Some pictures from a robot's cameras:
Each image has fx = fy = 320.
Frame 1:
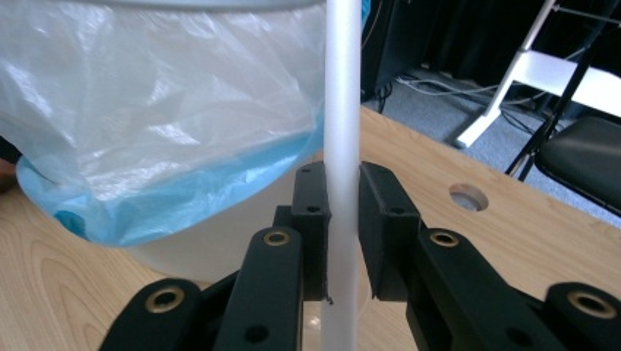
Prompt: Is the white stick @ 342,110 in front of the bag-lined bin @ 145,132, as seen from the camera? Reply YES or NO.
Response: YES

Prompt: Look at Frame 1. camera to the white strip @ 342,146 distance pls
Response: about 10.0 centimeters

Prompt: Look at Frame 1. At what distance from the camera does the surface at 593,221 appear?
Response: about 39.5 centimeters

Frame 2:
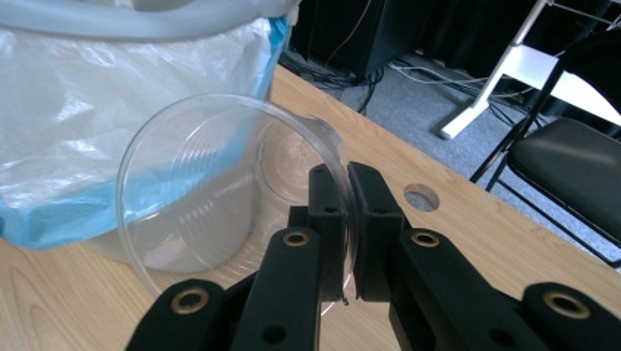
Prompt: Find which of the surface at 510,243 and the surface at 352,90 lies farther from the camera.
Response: the surface at 352,90

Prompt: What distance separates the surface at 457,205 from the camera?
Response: about 42.7 centimeters

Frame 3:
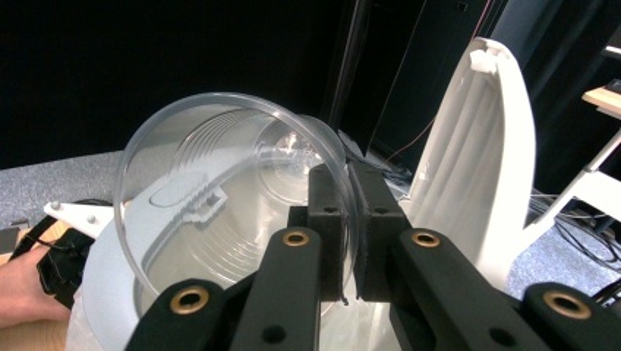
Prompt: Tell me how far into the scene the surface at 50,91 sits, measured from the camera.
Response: about 102.7 centimeters

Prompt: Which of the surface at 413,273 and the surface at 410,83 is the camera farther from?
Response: the surface at 410,83

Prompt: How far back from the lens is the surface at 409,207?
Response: about 22.2 centimeters

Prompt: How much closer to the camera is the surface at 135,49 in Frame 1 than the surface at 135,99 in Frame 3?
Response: 106.8 centimeters

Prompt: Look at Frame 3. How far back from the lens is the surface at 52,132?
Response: about 110.5 centimeters

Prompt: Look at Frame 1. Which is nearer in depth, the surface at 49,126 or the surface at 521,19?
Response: the surface at 49,126

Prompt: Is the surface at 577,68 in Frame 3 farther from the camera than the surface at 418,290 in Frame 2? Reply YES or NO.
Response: YES

